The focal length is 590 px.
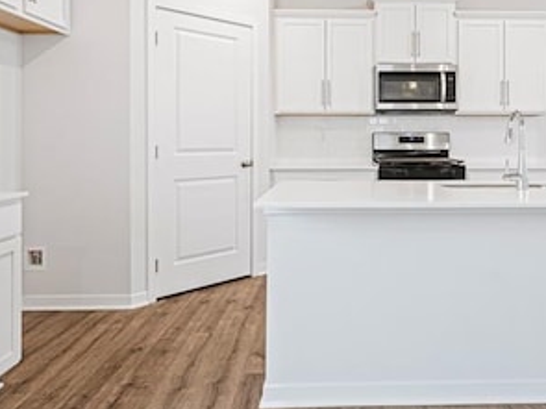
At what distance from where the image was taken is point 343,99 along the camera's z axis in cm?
501

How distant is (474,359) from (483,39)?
3319mm

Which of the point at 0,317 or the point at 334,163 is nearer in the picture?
the point at 0,317

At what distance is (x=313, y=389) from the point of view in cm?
256

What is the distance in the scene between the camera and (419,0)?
482 cm

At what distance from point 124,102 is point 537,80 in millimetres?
3439

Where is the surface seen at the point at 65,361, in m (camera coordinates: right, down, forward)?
(-1.00, 0.75, 3.19)

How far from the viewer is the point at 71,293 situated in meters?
4.09

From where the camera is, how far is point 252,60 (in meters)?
4.59

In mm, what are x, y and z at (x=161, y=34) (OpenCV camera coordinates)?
(-742, -1164, 4045)

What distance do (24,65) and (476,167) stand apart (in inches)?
145

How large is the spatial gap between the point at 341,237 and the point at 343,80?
279 cm

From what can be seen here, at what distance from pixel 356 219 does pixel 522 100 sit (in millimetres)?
3222

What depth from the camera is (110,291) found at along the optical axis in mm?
4063

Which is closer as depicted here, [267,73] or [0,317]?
[0,317]

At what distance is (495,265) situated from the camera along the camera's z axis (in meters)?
2.43

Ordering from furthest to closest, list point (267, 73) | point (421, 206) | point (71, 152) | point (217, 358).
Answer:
1. point (267, 73)
2. point (71, 152)
3. point (217, 358)
4. point (421, 206)

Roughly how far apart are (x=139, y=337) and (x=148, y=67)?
171 centimetres

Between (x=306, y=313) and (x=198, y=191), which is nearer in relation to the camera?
(x=306, y=313)

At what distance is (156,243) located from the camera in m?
4.16

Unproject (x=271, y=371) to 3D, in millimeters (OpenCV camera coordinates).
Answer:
(7, 682, 2585)

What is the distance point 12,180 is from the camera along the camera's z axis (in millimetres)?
3888

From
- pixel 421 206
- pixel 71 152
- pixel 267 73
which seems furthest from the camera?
pixel 267 73
